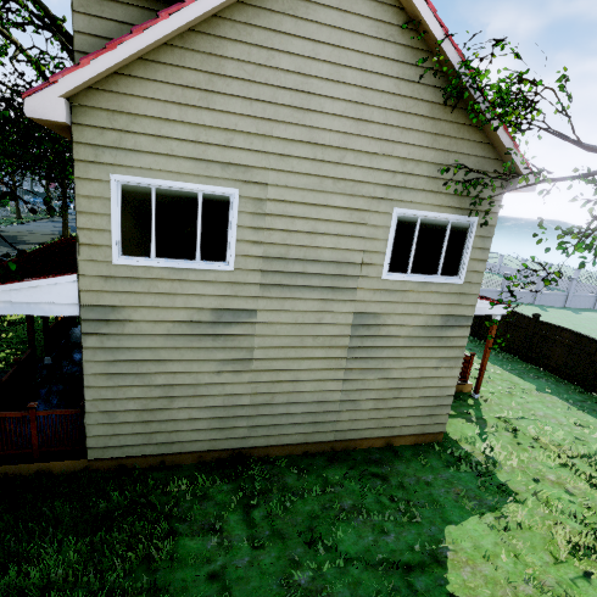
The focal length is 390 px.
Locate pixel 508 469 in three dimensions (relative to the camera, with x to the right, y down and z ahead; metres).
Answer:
(4.81, 3.94, 8.84)

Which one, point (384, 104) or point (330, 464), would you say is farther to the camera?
point (330, 464)

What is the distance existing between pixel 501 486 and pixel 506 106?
299 inches

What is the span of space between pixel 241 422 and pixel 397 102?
264 inches

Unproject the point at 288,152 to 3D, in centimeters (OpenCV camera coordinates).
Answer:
(-19, -247, 682)

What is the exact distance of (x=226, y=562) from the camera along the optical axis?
562cm

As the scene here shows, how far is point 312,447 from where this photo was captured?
8539mm

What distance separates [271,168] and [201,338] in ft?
10.7

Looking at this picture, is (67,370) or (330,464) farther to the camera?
(67,370)

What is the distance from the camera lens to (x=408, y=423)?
9163mm

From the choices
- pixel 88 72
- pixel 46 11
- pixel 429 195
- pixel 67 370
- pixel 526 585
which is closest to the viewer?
pixel 88 72

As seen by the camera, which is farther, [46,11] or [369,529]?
[46,11]

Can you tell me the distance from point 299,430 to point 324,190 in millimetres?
4950

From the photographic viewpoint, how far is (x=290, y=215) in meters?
7.10

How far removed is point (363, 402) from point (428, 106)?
6011 mm

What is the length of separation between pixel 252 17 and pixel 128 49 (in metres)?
1.95

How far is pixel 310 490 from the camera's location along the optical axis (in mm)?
7377

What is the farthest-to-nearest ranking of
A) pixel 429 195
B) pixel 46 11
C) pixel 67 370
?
pixel 46 11 > pixel 67 370 > pixel 429 195

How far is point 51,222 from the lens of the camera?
178 ft

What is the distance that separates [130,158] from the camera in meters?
6.12

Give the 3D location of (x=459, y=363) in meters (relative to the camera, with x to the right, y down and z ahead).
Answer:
(3.78, 1.55, 9.17)

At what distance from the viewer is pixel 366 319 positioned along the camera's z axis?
8.11m

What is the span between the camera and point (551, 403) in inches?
500
